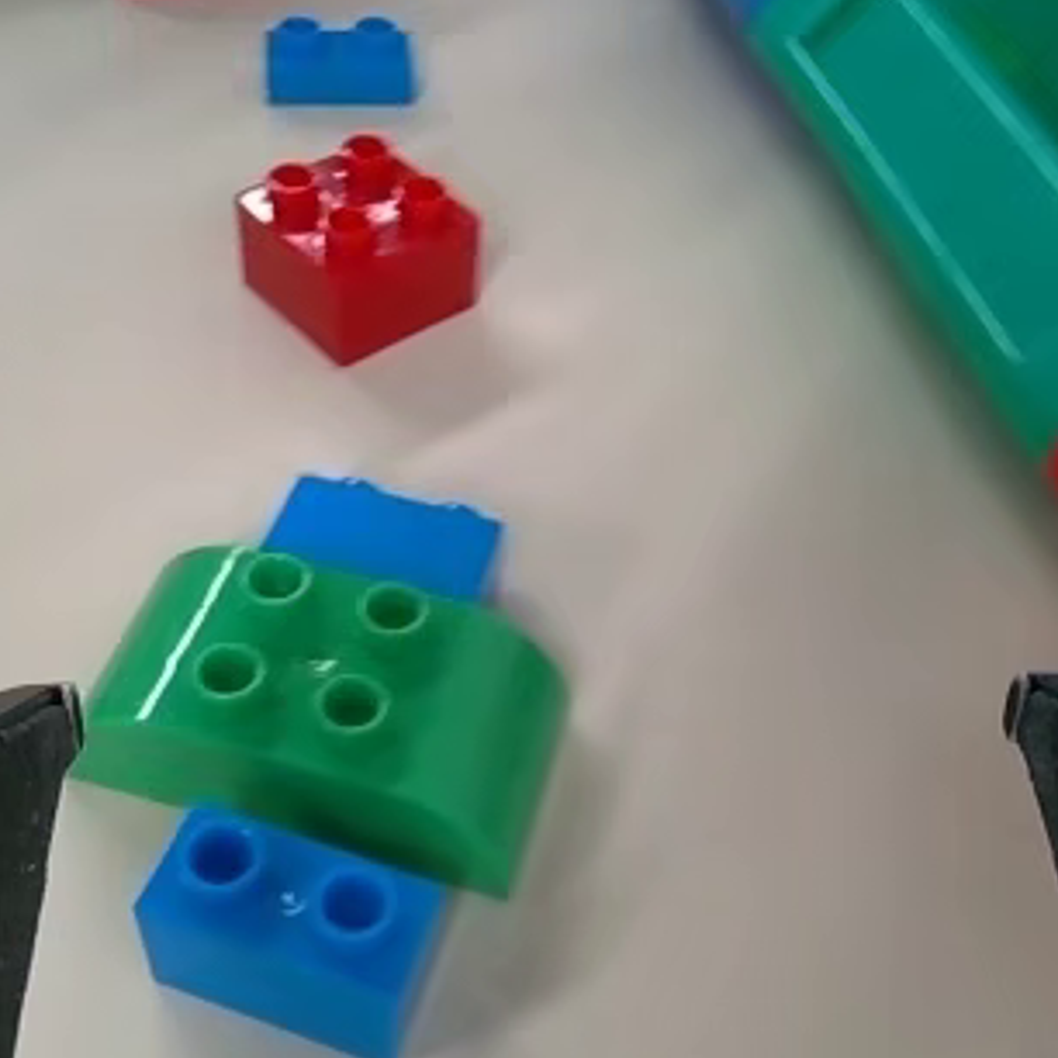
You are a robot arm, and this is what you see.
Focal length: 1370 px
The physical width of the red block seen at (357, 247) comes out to 4.1 cm.
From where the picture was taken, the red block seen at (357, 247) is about 23.3 cm away.
